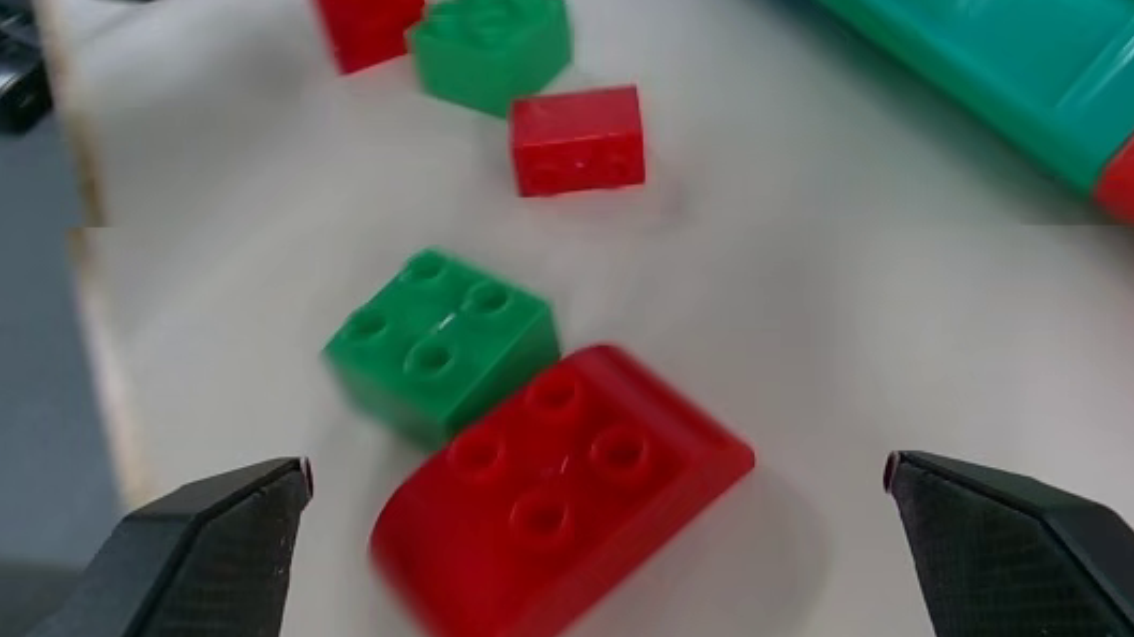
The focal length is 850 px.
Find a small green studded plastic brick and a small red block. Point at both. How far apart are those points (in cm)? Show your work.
Small green studded plastic brick: pixel (449, 339), depth ≈ 15.5 cm
Small red block: pixel (524, 522), depth ≈ 13.0 cm
Offset across the image ≈ 3.4 cm
Depth offset = 15.5 - 13.0 = 2.5 cm
Total distance = sqrt(offset across the image^2 + depth offset^2) = sqrt(3.4^2 + 2.5^2) = 4.2 cm
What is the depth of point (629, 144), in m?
0.196
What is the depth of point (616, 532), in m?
0.130
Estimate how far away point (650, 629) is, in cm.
13.8
